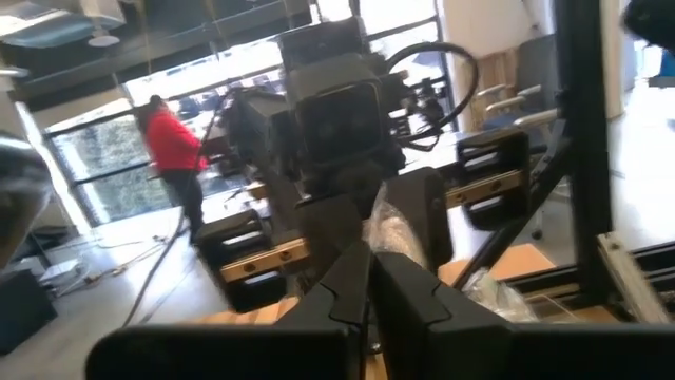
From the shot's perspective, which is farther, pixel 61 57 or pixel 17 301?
pixel 61 57

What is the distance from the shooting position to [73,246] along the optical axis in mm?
4484

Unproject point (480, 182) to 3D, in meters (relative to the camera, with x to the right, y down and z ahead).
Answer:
(0.079, -0.006, 0.192)

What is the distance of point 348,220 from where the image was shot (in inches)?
6.57

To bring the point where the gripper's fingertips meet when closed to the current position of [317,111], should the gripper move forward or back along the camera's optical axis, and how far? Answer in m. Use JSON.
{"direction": "forward", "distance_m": 0.066}

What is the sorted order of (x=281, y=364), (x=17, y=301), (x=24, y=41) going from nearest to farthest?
(x=281, y=364) < (x=17, y=301) < (x=24, y=41)

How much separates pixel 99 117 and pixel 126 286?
244.6 cm

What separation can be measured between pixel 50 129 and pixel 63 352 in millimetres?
3406

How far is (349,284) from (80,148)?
222.53 inches

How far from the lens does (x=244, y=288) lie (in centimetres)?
19.5

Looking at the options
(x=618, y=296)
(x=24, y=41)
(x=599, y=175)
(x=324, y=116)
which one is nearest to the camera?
(x=324, y=116)

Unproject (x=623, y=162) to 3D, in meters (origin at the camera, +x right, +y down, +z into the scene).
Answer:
(2.360, -0.258, 2.803)

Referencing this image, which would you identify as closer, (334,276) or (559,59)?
(334,276)

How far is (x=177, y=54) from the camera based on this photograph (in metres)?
4.148

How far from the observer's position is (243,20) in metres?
3.999

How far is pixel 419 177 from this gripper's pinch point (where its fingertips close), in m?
0.071

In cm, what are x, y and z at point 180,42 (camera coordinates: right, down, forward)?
(-192.6, -182.3, 410.8)

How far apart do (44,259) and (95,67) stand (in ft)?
7.766

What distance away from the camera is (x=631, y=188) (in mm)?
2406

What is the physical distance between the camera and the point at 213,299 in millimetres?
2557

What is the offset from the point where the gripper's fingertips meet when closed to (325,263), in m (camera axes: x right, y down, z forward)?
(-0.017, 0.016, 0.060)

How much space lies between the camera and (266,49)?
4.096m

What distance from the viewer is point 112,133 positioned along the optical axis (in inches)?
174.21

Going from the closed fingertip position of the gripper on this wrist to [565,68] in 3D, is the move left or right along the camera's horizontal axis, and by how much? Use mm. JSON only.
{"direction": "right", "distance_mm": 239}

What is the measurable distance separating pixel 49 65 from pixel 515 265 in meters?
5.610

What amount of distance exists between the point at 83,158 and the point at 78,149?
0.135m

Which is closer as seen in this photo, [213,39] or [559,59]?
[559,59]
